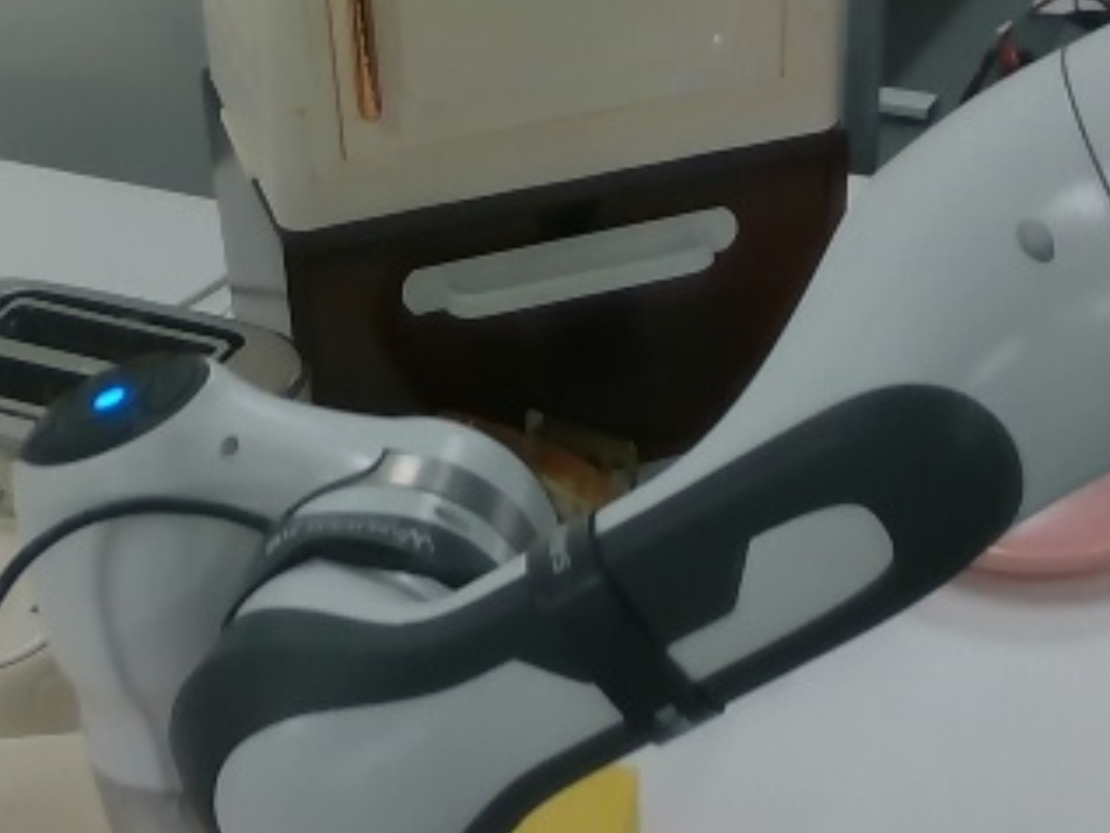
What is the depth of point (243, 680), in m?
0.603
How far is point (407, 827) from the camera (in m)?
0.596
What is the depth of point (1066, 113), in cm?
55.4
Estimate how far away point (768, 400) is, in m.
0.564
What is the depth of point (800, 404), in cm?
55.6
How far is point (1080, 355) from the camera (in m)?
0.548
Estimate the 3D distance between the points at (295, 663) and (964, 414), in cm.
19.4
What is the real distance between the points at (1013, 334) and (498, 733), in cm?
17.3
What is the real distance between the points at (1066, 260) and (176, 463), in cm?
27.7
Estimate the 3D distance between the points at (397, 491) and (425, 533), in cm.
2.2
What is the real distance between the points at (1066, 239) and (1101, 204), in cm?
1.2
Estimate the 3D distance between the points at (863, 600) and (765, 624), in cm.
2.6
